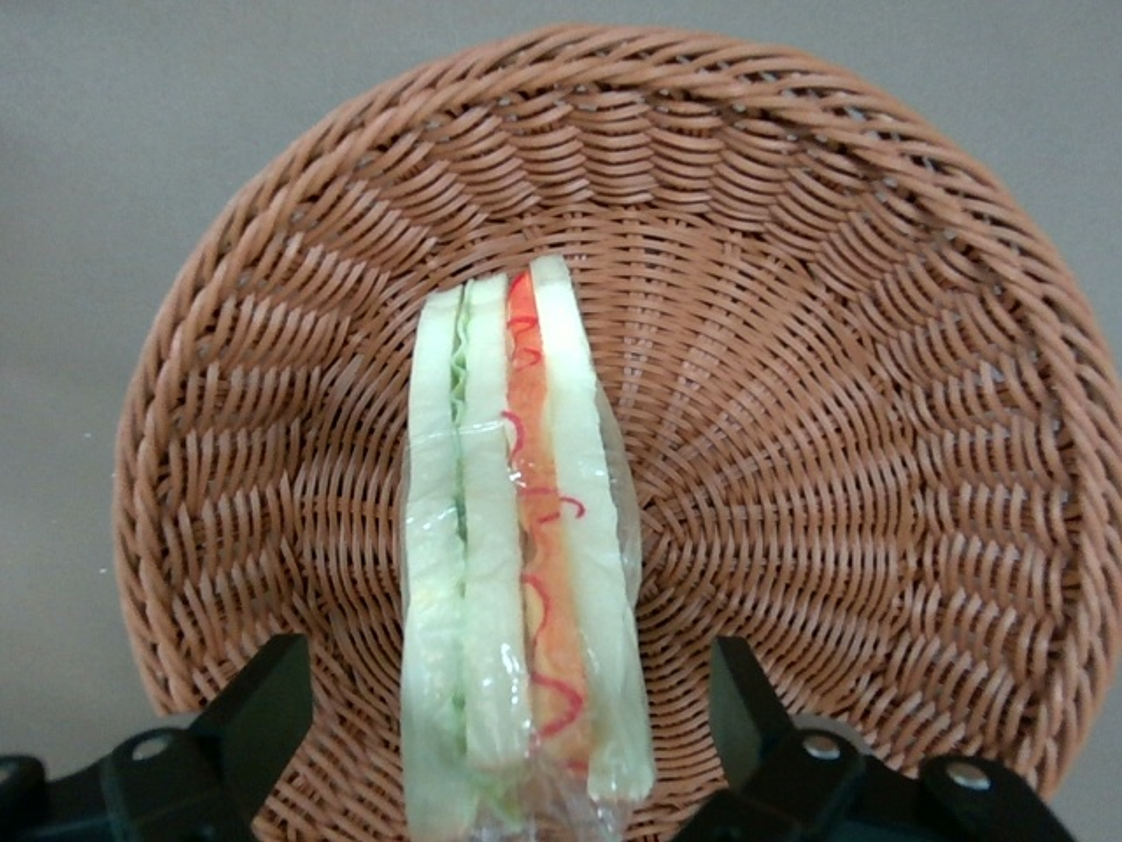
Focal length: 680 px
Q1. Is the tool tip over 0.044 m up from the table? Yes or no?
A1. yes

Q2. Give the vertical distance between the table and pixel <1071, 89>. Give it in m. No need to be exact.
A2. 0.00 m

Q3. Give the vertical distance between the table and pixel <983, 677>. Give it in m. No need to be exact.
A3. 0.04 m

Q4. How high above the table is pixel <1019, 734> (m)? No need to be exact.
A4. 0.05 m

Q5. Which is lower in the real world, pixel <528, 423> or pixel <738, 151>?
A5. pixel <738, 151>

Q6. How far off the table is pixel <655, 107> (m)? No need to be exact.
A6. 0.05 m

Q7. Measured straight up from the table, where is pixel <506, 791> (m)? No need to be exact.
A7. 0.13 m

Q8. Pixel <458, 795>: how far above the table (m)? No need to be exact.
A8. 0.13 m

